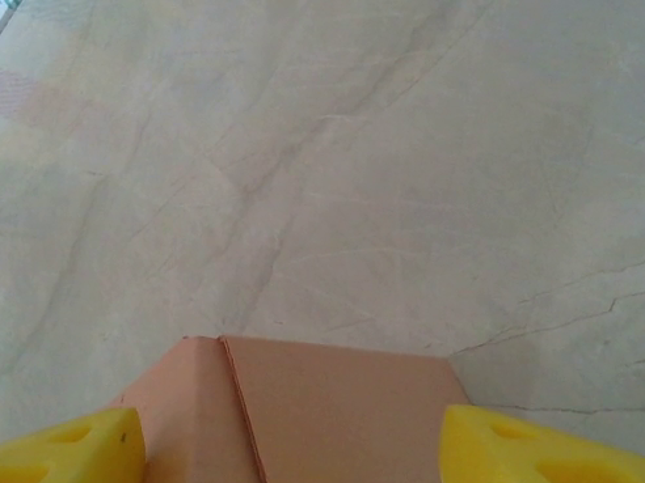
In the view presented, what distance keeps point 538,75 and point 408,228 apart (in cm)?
6.5

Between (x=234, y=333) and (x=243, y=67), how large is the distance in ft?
0.440

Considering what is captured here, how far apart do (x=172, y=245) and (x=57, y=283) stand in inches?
5.18

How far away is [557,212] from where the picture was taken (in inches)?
6.37

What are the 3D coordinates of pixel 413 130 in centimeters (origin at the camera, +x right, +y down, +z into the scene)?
(3.4, -4.2, 19.6)

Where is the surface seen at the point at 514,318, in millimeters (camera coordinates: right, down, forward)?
(59, 24, 164)

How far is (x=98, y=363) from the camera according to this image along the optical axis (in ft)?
0.986

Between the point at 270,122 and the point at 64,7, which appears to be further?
the point at 64,7

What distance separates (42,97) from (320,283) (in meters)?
0.337

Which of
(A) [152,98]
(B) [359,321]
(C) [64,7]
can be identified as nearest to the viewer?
(B) [359,321]

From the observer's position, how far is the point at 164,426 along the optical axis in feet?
0.315

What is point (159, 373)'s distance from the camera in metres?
0.108

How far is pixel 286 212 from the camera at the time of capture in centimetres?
22.8

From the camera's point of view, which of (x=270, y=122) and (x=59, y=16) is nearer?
(x=270, y=122)

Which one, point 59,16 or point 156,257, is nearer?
point 156,257

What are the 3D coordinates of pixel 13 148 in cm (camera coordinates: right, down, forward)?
(-27.4, -8.3, 43.5)

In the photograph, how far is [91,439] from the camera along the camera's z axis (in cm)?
7.6

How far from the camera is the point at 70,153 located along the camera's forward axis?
14.35 inches

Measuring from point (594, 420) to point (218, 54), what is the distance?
23.7cm

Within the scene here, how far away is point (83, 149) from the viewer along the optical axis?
35.4 centimetres

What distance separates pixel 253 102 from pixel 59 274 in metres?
0.200

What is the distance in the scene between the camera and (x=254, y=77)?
0.833 feet

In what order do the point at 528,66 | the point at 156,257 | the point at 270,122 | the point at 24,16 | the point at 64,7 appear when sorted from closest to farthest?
the point at 528,66, the point at 270,122, the point at 156,257, the point at 64,7, the point at 24,16
